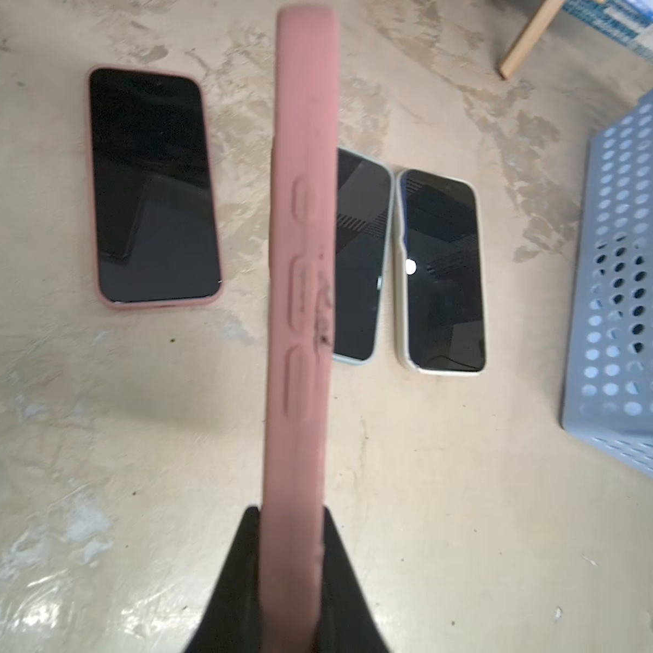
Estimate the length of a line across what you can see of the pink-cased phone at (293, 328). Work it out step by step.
Physical size ≈ 1.1 cm
Edge pixels: (269, 328), (333, 330)
Size in the image = sqrt((333 - 269)^2 + (330 - 328)^2) = 64 px
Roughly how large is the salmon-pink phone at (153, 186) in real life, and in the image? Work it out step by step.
Physical size ≈ 14.8 cm
Edge pixels: (147, 71), (160, 305)
Size in the image = sqrt((160 - 147)^2 + (305 - 71)^2) = 234 px
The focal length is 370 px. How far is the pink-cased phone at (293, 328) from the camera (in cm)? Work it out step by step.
Depth = focal length * physical size / size in the image = 370 * 1.1 / 64 = 6.4 cm
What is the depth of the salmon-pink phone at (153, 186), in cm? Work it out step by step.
Depth = focal length * physical size / size in the image = 370 * 14.8 / 234 = 23.4 cm
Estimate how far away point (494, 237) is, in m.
0.318
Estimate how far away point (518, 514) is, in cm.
26.5
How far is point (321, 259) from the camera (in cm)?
6.2
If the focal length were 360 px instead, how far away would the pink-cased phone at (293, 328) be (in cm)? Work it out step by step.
Depth = focal length * physical size / size in the image = 360 * 1.1 / 64 = 6.2 cm
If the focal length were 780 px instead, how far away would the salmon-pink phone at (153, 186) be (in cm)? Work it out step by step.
Depth = focal length * physical size / size in the image = 780 * 14.8 / 234 = 49.3 cm
